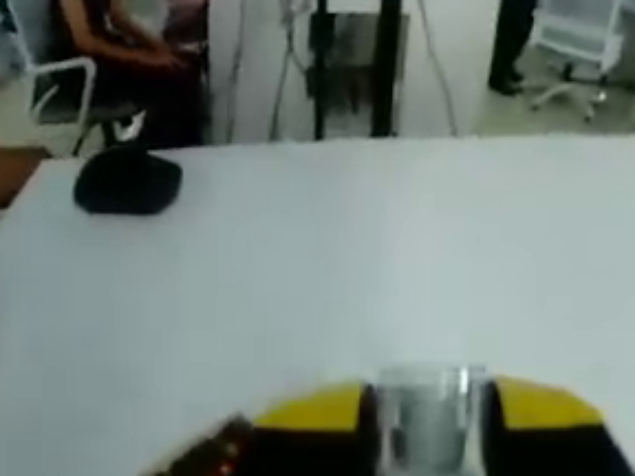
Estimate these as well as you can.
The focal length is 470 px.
Can you see a stand? Answer in JSON. Answer: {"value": true}
From the camera, how far is the spot at (151, 314), in centimetres? Answer in JSON. Answer: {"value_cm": 26.8}
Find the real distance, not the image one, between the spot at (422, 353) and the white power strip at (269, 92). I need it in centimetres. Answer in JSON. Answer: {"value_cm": null}
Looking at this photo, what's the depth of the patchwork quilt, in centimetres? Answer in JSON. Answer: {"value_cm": null}
